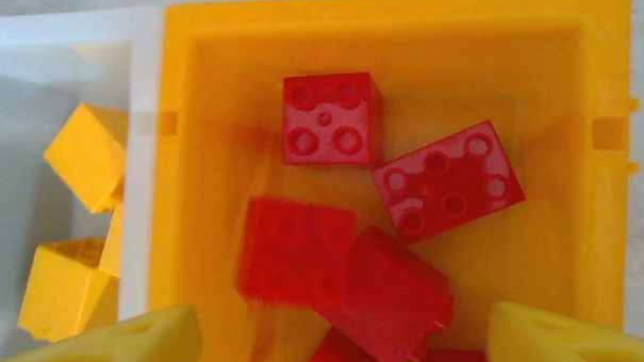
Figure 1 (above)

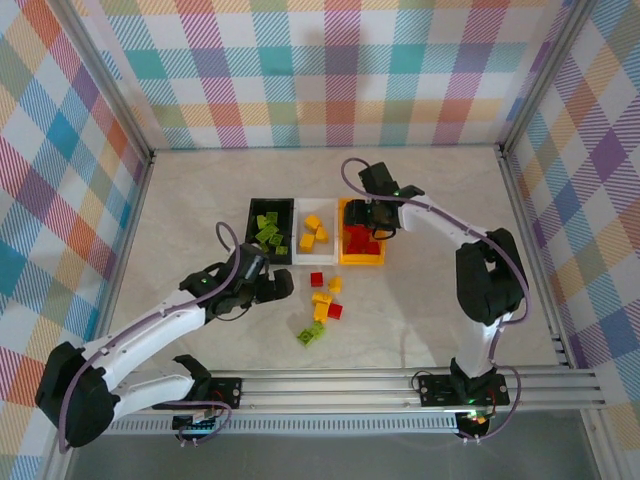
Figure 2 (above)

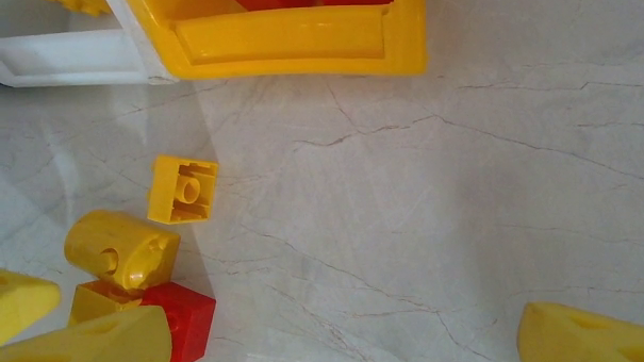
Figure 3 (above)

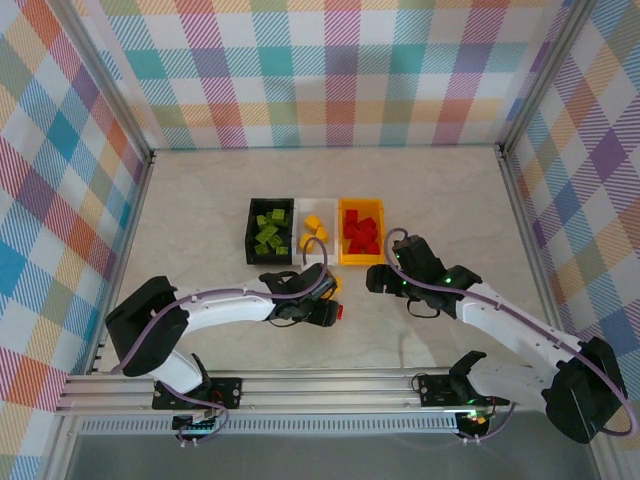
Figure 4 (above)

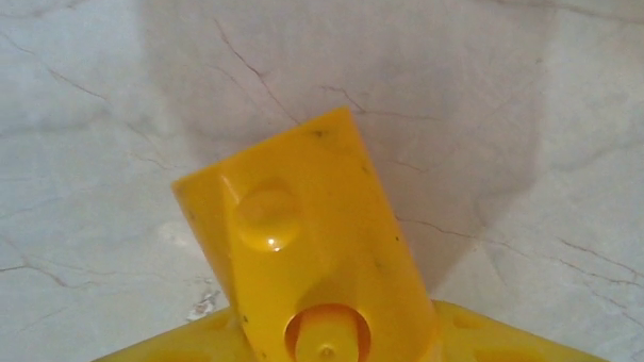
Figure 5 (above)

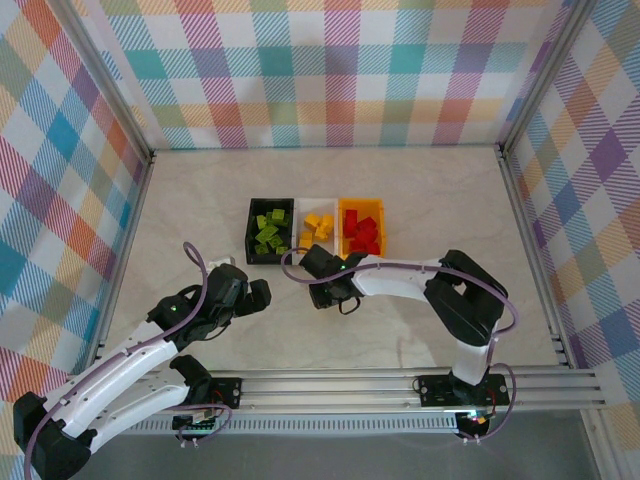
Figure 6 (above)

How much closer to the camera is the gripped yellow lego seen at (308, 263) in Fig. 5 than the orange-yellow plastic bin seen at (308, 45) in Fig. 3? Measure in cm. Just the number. 9.9
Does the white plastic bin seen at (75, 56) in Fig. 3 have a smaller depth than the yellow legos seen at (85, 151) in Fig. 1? No
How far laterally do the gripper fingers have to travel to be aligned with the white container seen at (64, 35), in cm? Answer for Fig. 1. 8.7 left
